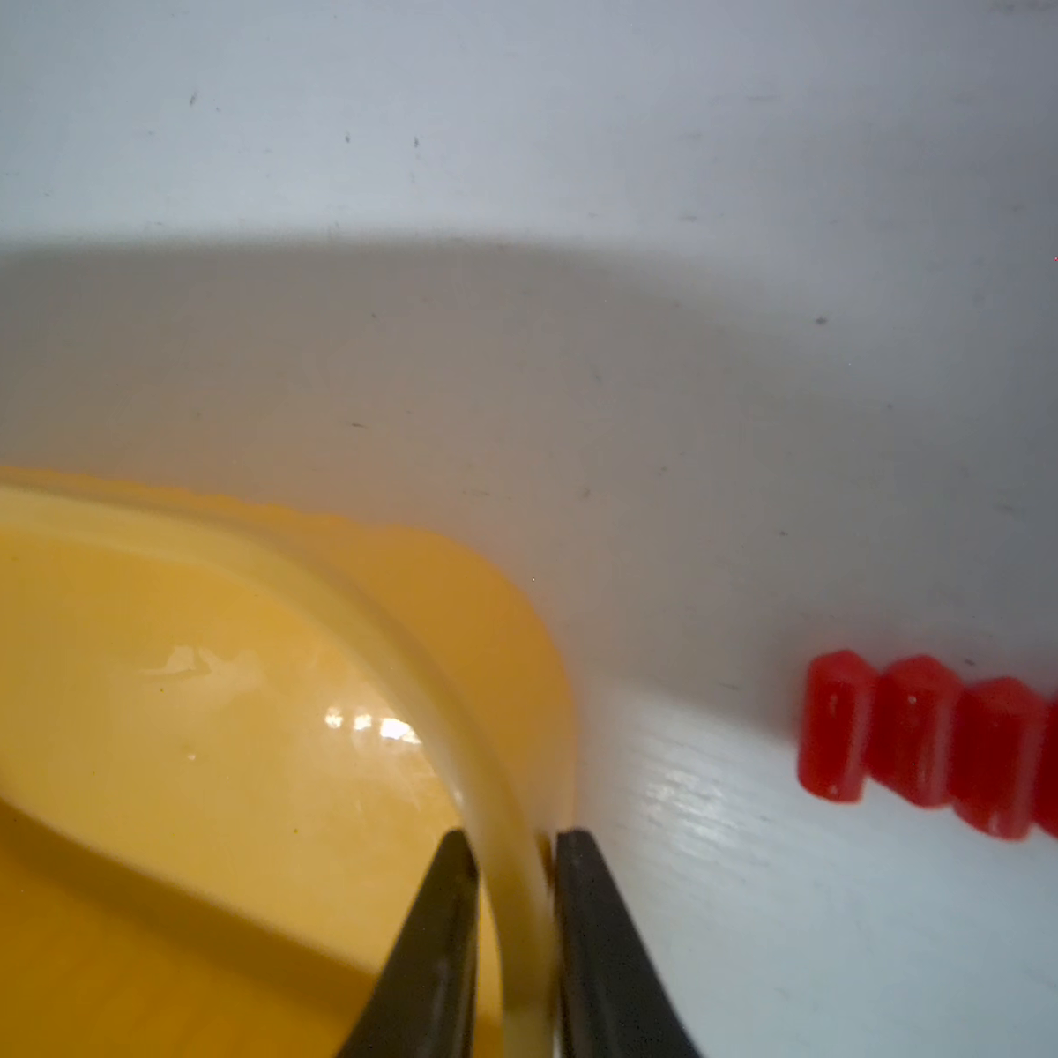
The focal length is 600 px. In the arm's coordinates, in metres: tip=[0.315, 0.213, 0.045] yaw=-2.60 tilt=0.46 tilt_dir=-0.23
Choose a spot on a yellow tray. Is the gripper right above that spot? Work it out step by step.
Yellow tray: at (78, 743)
Where the gripper would land: (563, 745)
Error right in the picture ≈ -0.157 m
Error up in the picture ≈ -0.028 m
Picture right, in the arm's axes = (cos(yaw), sin(yaw)) = (cos(-2.60), sin(-2.60)) = (-0.857, -0.516)
Picture up, in the arm's axes = (-sin(yaw), cos(yaw)) = (0.516, -0.857)
Move = error right * picture right + error up * picture up = -0.157 * (-0.857, -0.516) + (-0.028) * (0.516, -0.857) = (0.120, 0.105) m
New position = tip + move = (0.315, 0.213) + (0.120, 0.105) = (0.435, 0.318) m
Distance to move = sqrt(0.120^2 + 0.105^2) = 0.159 m
Lined up (within 0.02 m)? 0.159 >= 0.02, so no
